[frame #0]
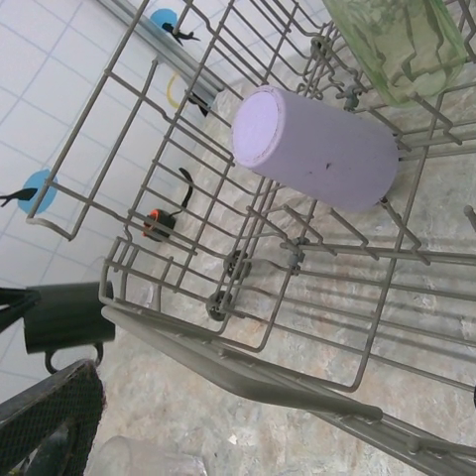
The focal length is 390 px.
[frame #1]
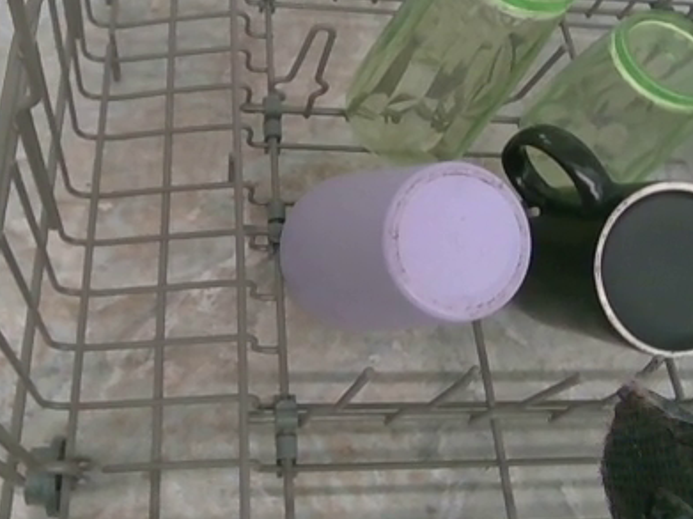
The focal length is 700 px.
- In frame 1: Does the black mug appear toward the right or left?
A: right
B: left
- A
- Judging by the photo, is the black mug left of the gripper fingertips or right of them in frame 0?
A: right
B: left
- B
